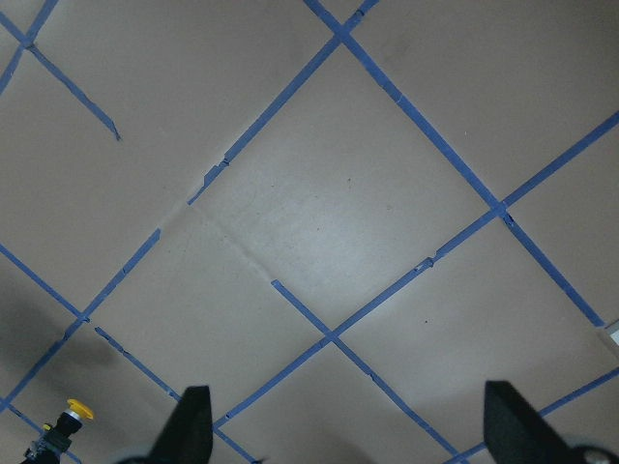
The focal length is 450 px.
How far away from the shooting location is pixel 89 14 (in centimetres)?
46.2

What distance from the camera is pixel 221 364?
0.603 m

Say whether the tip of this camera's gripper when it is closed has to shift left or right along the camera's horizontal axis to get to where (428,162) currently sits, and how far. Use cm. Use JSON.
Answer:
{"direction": "right", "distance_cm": 11.0}

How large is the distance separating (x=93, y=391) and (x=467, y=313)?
53.5 centimetres

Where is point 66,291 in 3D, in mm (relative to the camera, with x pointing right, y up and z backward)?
(-326, -79, -596)

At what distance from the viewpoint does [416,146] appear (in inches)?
18.25

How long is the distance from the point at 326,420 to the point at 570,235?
384mm

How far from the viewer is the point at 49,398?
26.55 inches

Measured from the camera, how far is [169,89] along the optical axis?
0.479 m

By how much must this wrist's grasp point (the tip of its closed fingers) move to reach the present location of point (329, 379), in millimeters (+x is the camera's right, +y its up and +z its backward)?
(11, -135, -427)

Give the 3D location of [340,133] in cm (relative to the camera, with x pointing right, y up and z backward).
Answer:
(3.1, 10.3, -46.9)

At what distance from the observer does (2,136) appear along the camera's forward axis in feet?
1.729

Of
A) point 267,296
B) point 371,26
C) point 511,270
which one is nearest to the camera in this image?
point 371,26

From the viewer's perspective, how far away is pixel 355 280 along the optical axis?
1.737 ft

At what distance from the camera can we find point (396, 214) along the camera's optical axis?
1.617 ft

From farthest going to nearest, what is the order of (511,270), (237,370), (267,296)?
(237,370) > (267,296) > (511,270)

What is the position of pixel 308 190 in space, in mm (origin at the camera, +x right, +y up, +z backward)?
(-4, 46, -498)

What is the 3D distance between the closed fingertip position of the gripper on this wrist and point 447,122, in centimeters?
35.8

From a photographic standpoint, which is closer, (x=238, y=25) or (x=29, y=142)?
(x=238, y=25)

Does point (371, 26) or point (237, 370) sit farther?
point (237, 370)

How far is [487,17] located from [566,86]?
99 millimetres

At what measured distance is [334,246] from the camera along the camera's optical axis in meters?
0.517

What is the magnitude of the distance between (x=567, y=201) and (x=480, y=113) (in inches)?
5.14

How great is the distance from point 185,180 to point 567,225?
41.8 cm

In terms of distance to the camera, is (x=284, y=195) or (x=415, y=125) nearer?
(x=415, y=125)

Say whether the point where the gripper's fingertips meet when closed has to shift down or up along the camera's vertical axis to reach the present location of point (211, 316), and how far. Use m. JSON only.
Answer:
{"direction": "down", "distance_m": 0.051}

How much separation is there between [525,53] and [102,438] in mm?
761
